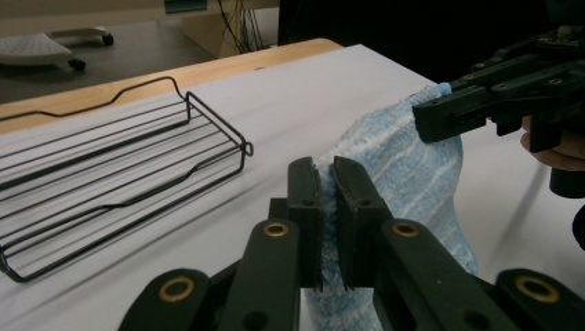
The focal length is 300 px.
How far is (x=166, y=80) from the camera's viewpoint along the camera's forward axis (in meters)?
0.468

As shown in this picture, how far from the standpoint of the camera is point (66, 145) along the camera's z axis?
320 millimetres

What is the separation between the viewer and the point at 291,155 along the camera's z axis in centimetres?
36.3

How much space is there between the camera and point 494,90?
166 mm

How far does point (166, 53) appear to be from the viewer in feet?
5.941

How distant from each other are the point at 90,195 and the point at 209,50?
1.812m

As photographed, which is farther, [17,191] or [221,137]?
[221,137]

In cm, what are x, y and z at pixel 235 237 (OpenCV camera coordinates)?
(-5.2, 6.5, 26.8)

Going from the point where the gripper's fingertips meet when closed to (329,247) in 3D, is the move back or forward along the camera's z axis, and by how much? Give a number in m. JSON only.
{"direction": "back", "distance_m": 0.020}

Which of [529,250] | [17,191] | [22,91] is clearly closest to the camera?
[17,191]

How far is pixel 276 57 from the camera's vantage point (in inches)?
23.84

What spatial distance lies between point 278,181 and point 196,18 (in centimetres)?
188.2

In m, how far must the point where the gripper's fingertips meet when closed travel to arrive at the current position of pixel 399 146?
0.062

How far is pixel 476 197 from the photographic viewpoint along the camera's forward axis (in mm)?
355

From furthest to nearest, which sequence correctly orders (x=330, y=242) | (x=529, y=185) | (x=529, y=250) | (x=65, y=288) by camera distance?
1. (x=529, y=185)
2. (x=529, y=250)
3. (x=65, y=288)
4. (x=330, y=242)

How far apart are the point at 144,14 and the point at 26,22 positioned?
410mm

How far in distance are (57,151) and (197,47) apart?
71.59 inches

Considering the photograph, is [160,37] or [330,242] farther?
[160,37]

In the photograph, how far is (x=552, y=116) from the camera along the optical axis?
0.155m

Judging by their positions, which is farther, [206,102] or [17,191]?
[206,102]

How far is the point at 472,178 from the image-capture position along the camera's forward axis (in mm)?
380

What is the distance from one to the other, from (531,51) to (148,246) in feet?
1.055

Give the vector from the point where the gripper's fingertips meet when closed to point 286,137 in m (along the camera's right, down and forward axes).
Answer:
(-0.018, -0.044, 0.275)

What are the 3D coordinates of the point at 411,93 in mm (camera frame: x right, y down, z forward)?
(213, -131, 536)

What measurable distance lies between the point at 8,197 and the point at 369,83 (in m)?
0.509

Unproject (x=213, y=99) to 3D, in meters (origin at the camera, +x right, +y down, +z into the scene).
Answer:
(-0.113, -0.094, 0.426)

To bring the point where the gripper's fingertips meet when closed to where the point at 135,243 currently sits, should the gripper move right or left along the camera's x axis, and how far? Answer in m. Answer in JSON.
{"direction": "left", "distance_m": 0.141}
